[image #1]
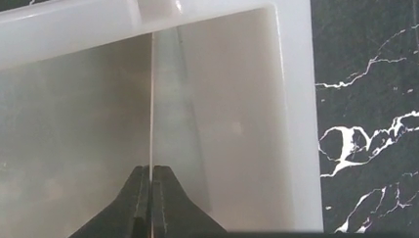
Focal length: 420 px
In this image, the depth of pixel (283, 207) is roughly 10.6 cm.
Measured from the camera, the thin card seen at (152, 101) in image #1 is 17.2 cm away.
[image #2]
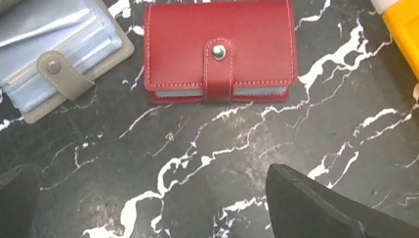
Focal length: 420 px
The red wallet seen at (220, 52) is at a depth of 29.0 cm.
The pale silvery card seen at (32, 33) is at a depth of 29.9 cm.
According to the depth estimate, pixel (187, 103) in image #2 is 32.4 cm from the camera.
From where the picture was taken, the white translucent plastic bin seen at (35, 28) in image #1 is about 7.7 cm away.
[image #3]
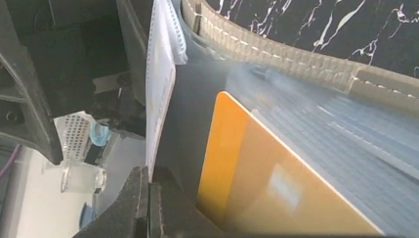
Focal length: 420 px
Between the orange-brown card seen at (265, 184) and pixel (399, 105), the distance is 3.6 cm.
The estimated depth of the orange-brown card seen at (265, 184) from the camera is 9.4 cm.
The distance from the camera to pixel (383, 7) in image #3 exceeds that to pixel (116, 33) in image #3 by 9.0 cm.
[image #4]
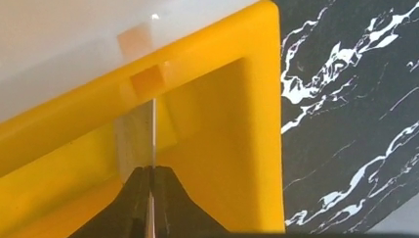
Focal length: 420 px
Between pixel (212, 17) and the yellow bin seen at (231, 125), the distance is 4.6 cm.
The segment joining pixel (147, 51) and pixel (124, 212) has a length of 3.8 cm.
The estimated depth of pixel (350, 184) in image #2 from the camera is 31.2 cm.
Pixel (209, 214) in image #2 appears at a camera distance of 30.8 cm.
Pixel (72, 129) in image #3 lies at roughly 115.6 cm from the camera.
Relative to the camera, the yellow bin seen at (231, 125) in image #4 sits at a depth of 13.0 cm.
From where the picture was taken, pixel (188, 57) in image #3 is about 11.0 cm away.
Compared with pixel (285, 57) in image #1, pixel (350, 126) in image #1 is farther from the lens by 12.1 cm.
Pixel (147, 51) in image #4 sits 8.7 cm from the camera.
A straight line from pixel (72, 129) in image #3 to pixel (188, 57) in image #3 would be 111.5 cm long.
